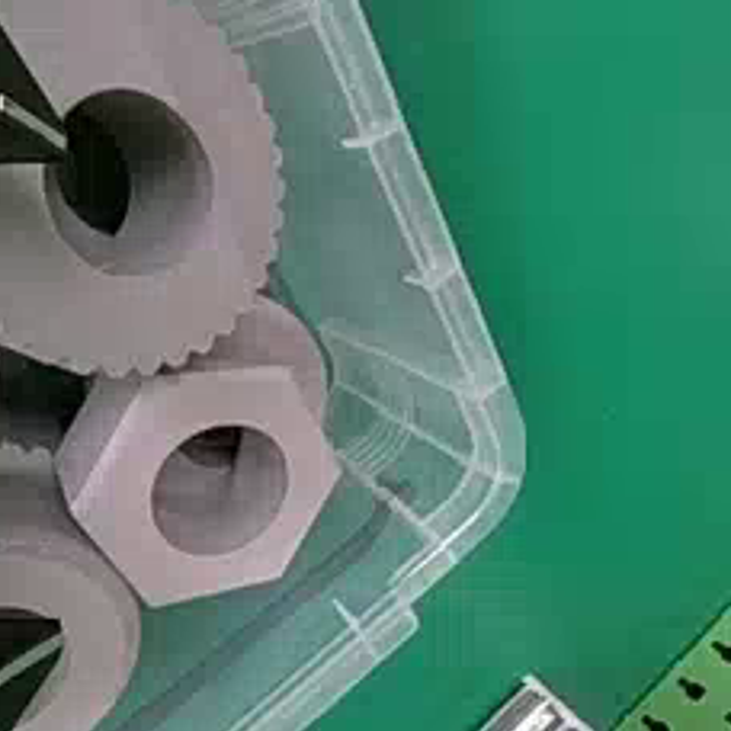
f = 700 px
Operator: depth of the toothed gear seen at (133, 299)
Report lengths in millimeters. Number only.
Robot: 195
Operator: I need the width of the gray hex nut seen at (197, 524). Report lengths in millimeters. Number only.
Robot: 95
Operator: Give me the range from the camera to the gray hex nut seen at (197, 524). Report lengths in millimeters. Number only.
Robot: 269
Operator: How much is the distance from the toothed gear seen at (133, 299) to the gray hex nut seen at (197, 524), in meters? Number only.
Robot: 0.107
